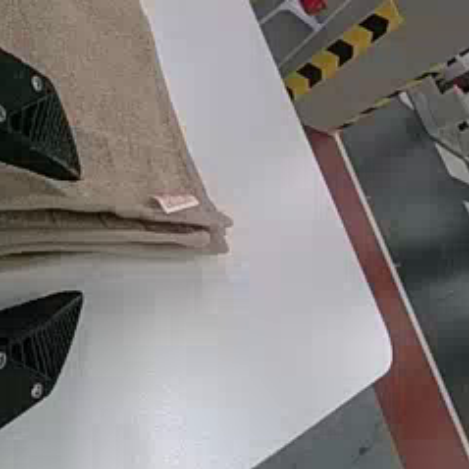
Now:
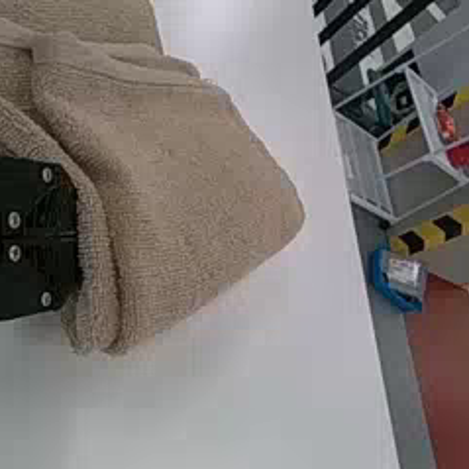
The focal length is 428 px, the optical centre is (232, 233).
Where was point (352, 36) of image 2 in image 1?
out of view
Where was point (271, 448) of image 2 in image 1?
[221, 79]
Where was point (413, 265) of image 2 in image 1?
hidden
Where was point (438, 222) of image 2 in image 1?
[302, 71]
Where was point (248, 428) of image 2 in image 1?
[205, 64]
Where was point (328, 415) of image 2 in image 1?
[250, 77]
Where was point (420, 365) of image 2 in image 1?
hidden
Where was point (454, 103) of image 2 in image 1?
out of view
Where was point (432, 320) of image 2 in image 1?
hidden
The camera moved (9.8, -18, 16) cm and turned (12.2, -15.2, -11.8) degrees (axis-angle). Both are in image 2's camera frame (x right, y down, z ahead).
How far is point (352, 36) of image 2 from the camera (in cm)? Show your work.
Same point in image 1: out of view, so can't triangulate
Depth ≈ 309.6 cm
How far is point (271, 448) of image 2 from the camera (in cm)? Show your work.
Same point in image 1: (221, 79)
Lens distortion: small
Corrected for the turn = (221, 79) rotated by (-12.2, 15.2, 11.8) degrees = (356, 185)
Parallax in y = 185 − 448 = -263 px
Pixels from centre = 185 − 233 = -48 px
Depth = (focal length × move down − pixels from centre × move ahead) ÷ parallax = (428 × (-18) − (-48) × 16) ÷ (-263) = (-7704 − (-768)) ÷ (-263) = -6936 ÷ (-263) = 26.4 cm
